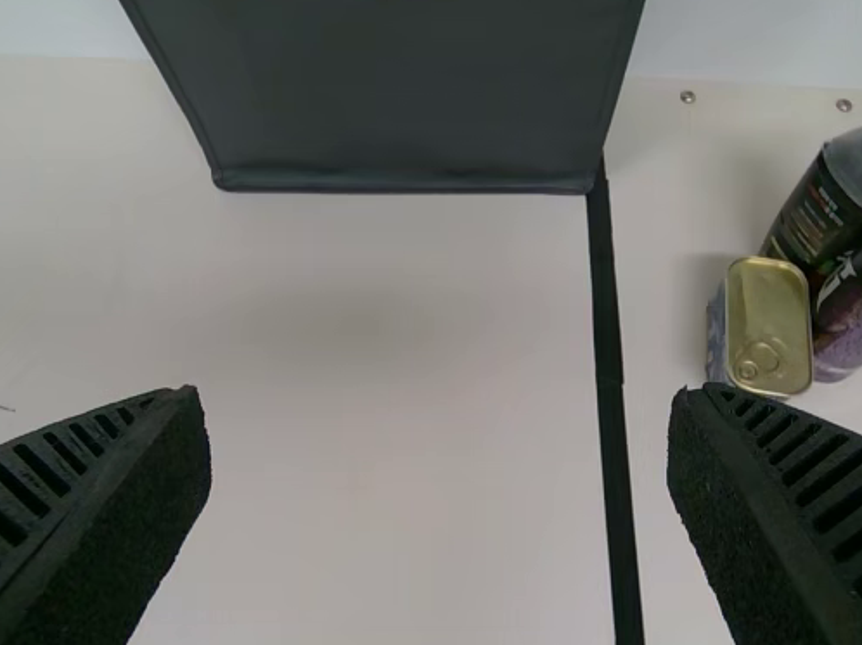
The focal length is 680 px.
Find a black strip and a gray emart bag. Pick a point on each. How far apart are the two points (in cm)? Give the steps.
Black strip: pixel (603, 279), depth ≈ 50.8 cm
Gray emart bag: pixel (326, 68), depth ≈ 41.4 cm
Gap across the image ≈ 21.9 cm
Depth gap = 50.8 - 41.4 = 9.4 cm
Straight-line distance = sqrt(gap across the image^2 + depth gap^2) = sqrt(21.9^2 + 9.4^2) = 23.8 cm
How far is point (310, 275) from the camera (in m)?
0.498
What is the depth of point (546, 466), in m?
0.446
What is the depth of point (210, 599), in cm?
40.1
